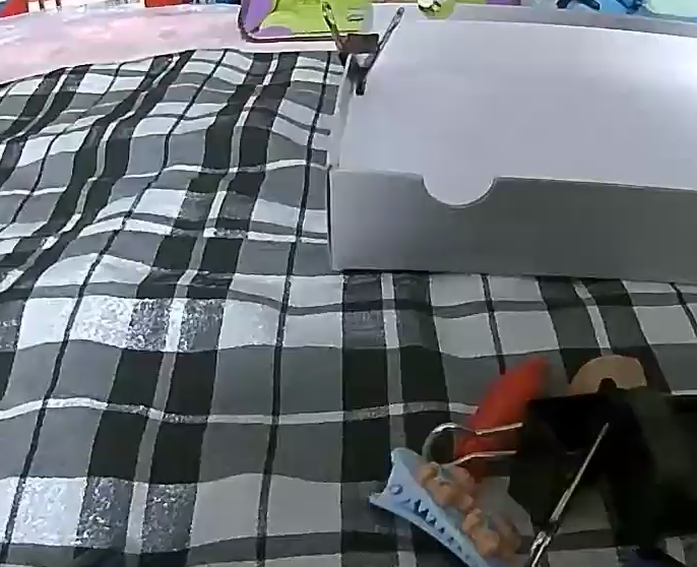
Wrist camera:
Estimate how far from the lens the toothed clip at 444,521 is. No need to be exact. 6 inches
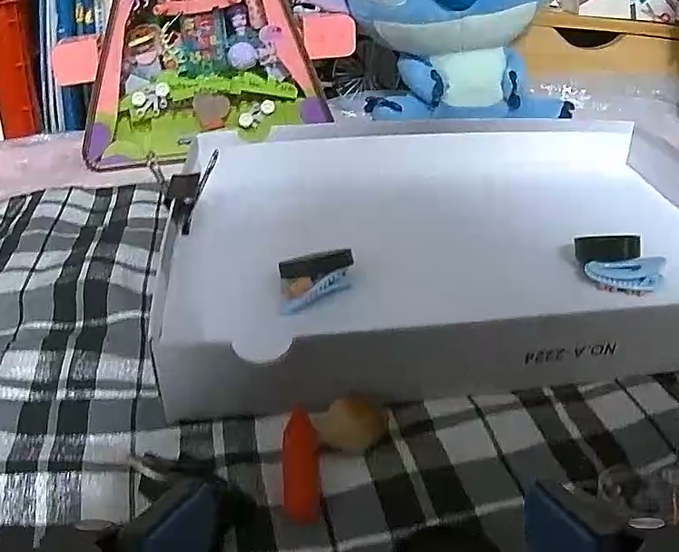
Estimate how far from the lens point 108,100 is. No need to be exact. 18 inches
